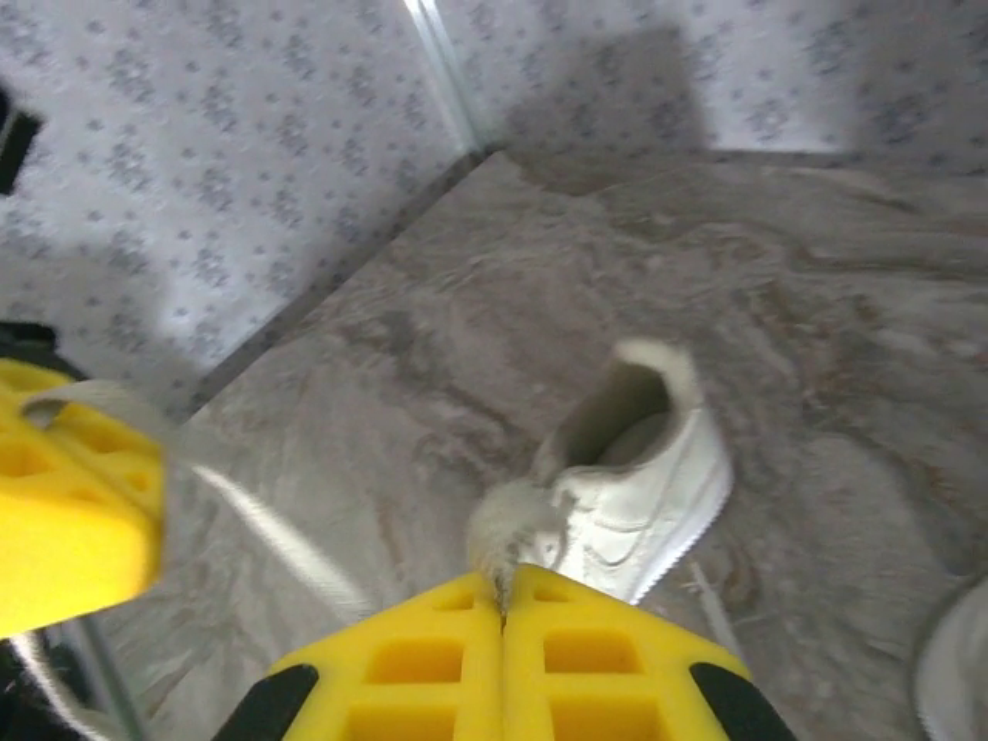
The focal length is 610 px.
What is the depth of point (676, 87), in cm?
63.5
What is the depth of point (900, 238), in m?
0.47
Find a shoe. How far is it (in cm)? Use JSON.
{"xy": [636, 470], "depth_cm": 29.3}
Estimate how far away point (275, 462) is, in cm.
55.7
